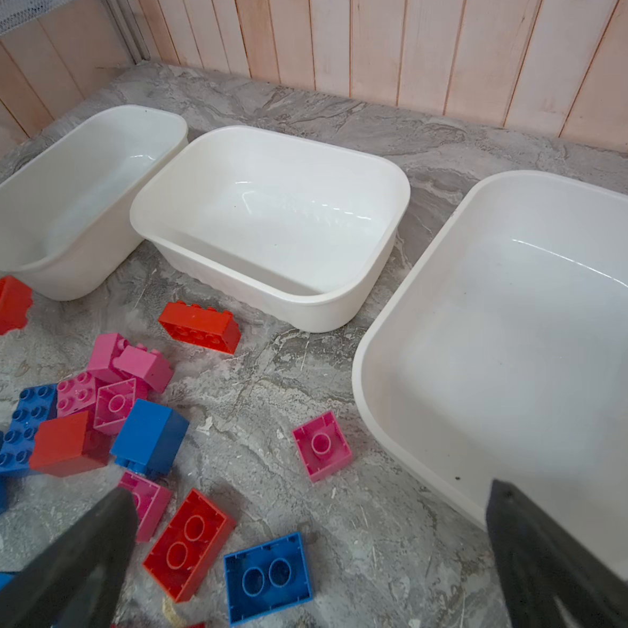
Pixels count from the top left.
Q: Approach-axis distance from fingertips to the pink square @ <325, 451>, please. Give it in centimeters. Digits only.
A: 11.2
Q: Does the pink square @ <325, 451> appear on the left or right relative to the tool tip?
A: right
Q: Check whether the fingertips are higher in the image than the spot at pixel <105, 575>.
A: Yes
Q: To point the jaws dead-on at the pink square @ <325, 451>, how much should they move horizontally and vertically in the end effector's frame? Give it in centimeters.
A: right: 1.6, down: 10.7
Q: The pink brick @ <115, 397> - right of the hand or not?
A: No
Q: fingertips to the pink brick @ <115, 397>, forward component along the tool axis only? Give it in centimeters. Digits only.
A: 16.1
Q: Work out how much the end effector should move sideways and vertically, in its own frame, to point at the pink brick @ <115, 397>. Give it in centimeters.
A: left: 14.7, down: 10.5
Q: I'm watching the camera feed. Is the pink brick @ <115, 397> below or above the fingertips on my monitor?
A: Above
